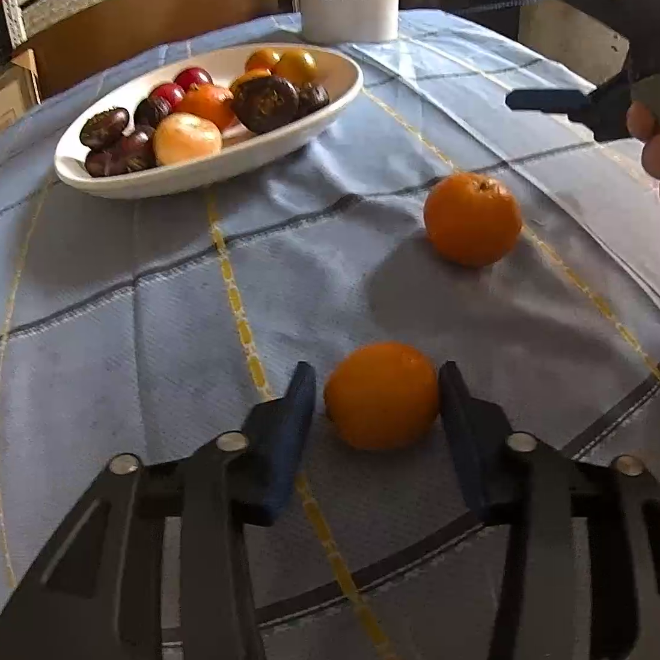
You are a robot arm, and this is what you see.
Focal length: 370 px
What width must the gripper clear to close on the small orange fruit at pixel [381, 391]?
3.5 cm
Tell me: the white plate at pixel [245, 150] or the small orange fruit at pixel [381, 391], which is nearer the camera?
The small orange fruit
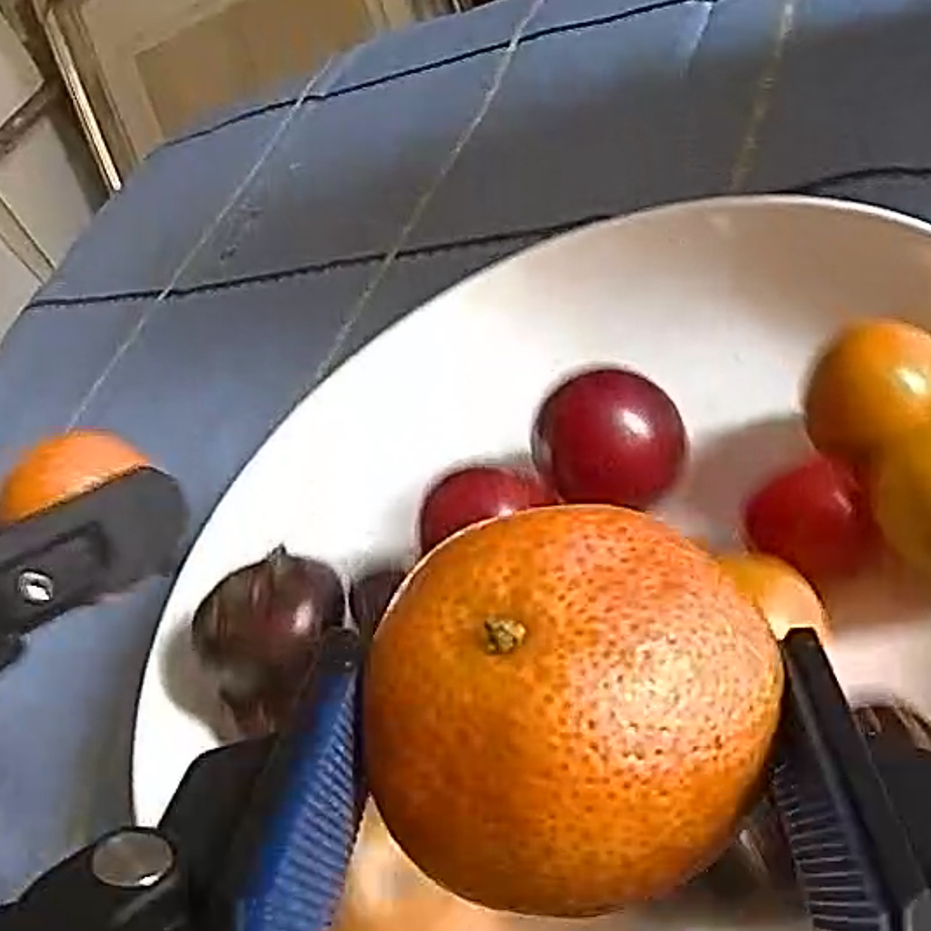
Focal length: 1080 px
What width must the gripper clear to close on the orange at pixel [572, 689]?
4.3 cm
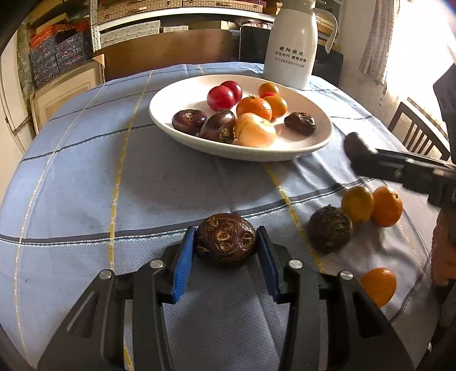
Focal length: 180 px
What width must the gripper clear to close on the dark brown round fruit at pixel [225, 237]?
3.8 cm
